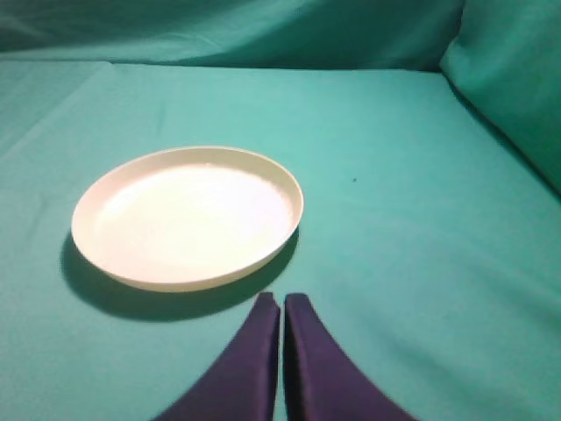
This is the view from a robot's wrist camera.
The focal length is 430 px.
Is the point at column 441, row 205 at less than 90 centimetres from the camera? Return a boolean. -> true
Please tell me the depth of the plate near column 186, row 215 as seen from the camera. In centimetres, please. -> 37.6 centimetres
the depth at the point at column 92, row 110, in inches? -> 21.7 inches
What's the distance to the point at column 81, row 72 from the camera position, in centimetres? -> 65.6 centimetres
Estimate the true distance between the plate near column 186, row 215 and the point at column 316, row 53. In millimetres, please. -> 401 millimetres
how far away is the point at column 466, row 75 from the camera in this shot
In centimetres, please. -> 57.1 centimetres
